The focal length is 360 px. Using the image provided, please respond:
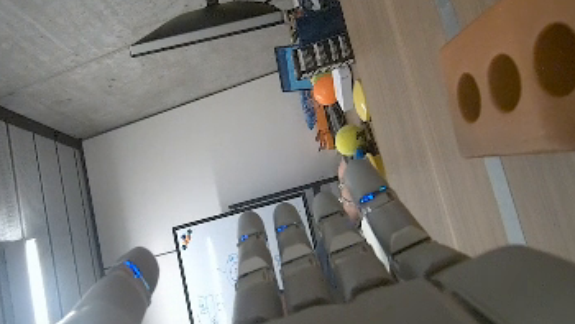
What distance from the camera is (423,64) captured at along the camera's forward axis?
0.332m

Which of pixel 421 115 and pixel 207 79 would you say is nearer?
pixel 421 115

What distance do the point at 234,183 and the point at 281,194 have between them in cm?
46.5

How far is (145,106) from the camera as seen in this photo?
230.5 centimetres

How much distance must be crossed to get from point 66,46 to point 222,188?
3.828 feet

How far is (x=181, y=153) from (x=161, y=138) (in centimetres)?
17.6

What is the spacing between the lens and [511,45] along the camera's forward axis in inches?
5.92

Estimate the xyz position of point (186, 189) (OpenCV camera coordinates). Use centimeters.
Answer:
(-68.1, 16.9, 234.1)

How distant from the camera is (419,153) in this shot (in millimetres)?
387

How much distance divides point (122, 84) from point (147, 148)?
538mm

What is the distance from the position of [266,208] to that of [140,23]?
1031 millimetres

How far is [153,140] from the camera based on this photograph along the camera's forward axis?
7.915ft

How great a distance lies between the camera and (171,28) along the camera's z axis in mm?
889

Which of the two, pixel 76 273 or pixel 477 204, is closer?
pixel 477 204

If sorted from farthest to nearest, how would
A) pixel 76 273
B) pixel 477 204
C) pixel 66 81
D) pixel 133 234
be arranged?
pixel 133 234 → pixel 76 273 → pixel 66 81 → pixel 477 204

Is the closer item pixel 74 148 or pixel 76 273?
pixel 76 273

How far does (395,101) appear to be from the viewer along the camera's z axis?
0.422 metres

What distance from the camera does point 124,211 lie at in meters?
2.324

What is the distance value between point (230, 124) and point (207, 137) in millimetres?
171

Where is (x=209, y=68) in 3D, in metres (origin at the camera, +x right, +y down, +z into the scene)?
(-0.469, -0.494, 2.144)

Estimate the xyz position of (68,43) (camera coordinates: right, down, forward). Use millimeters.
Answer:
(-971, -485, 1520)

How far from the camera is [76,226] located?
209.5cm

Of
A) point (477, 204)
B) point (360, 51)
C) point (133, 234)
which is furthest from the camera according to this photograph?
point (133, 234)
